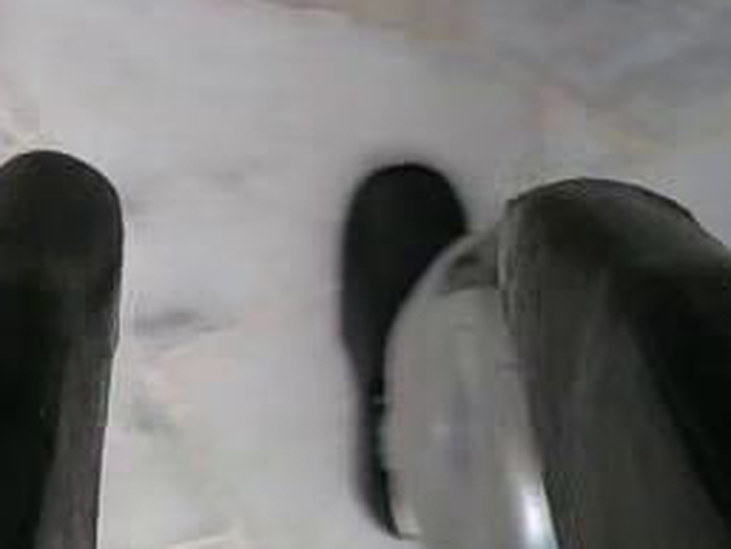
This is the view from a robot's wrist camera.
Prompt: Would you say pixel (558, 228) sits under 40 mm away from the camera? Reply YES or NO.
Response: NO

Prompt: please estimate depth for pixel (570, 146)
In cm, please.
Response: 62.9 cm

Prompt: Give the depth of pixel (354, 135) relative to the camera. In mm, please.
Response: 618 mm

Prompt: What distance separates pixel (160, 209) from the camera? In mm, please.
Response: 618 mm

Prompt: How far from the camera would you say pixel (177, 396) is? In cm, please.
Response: 63.7 cm

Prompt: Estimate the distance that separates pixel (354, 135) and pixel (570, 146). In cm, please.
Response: 11.5 cm

